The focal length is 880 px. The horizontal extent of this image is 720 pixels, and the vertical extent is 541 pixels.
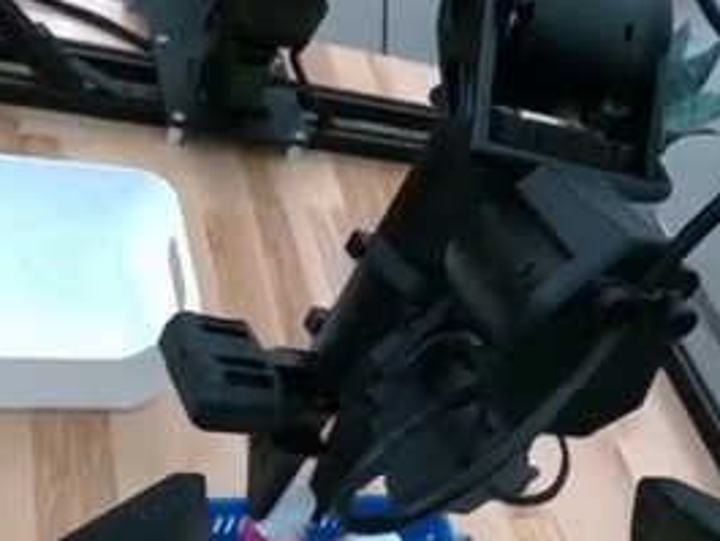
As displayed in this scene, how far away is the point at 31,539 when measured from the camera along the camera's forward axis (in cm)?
46.2

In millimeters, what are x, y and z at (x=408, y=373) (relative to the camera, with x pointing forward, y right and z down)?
(342, 19, 41)

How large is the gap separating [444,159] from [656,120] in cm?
7.5

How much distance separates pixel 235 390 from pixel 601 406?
0.437ft

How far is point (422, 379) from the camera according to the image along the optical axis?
0.339 meters

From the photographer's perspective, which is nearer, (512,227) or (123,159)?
(512,227)

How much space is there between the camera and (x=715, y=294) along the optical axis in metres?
2.663

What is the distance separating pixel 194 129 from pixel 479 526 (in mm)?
396

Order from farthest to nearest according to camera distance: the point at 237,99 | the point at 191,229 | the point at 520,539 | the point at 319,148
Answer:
the point at 319,148, the point at 237,99, the point at 191,229, the point at 520,539

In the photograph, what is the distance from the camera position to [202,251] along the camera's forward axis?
669 millimetres

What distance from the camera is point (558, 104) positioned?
0.317 m

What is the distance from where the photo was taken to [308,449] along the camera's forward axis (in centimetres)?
36.3

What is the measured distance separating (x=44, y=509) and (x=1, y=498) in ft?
0.078

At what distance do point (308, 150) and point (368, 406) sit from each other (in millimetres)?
492

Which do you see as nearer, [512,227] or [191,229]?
[512,227]

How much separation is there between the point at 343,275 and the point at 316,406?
35.7 cm

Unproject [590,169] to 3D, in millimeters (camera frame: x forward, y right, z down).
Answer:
(312, 80, -34)

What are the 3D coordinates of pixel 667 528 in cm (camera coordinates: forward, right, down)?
(9.6, 3.4, 2.9)

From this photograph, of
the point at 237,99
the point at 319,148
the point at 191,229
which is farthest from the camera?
the point at 319,148

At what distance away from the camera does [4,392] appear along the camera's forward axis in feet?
1.622

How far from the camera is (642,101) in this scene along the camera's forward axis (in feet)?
1.049

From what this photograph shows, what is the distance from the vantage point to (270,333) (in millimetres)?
637

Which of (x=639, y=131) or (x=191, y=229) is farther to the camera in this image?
(x=191, y=229)
